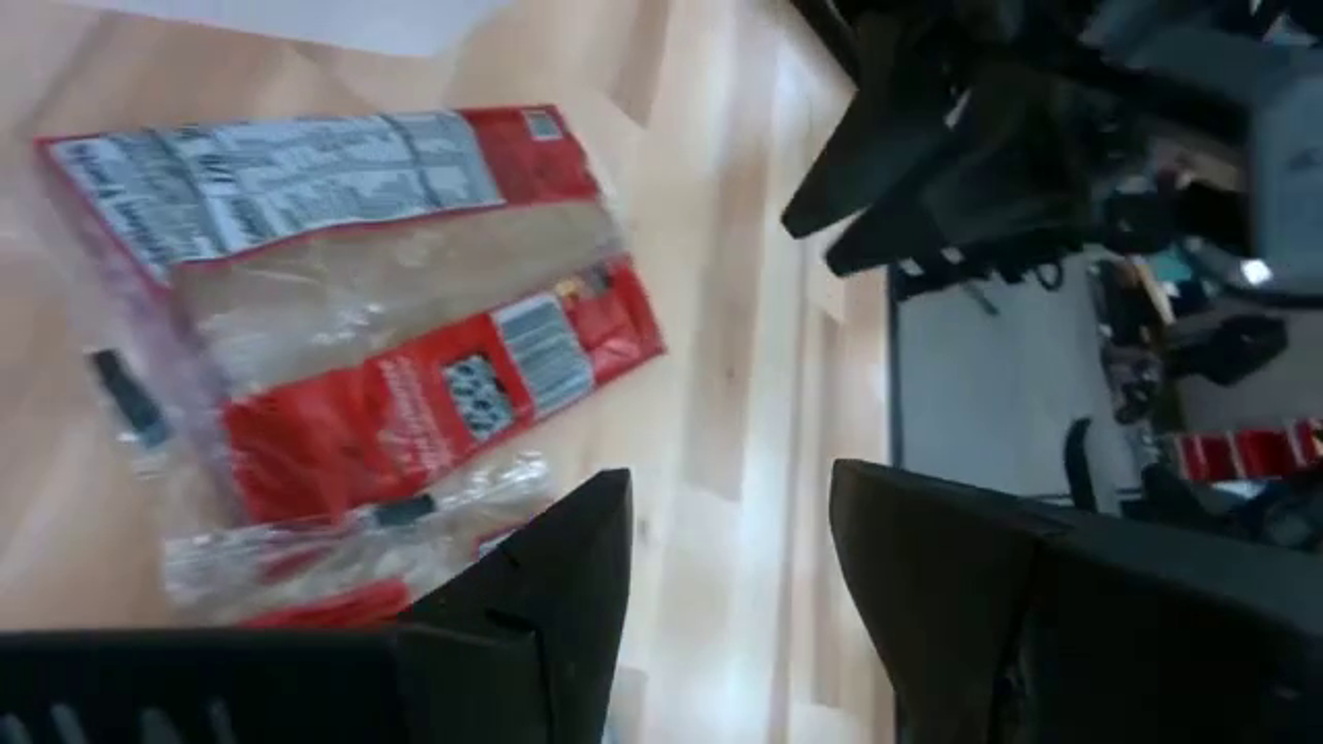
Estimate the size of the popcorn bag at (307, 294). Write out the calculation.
Physical size ≈ 16.5 cm
Opposite edges: (127, 355), (601, 195)
Apparent size = sqrt((601 - 127)^2 + (355 - 195)^2) = 500 px
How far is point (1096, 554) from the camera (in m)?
0.05
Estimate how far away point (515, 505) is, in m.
0.22
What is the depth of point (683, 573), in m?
0.27
